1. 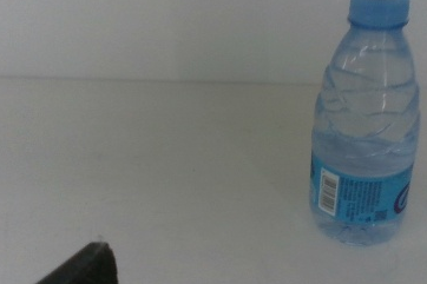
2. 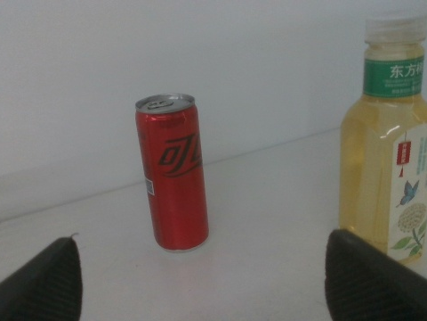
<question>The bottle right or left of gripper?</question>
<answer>Right</answer>
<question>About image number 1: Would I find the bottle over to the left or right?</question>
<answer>Right</answer>
